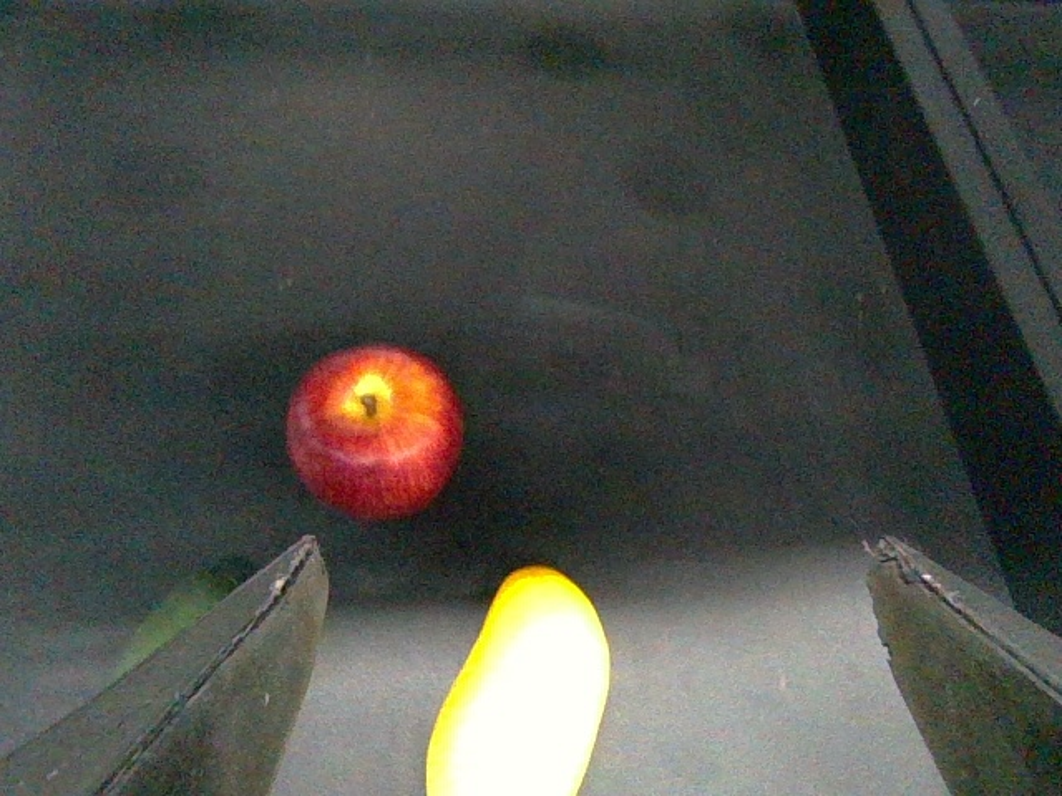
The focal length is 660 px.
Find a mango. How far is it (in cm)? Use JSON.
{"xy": [523, 680], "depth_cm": 25.5}
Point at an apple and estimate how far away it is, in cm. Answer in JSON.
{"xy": [377, 431], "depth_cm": 27.7}
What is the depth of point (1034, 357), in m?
0.33
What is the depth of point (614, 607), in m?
0.32
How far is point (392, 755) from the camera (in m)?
0.28
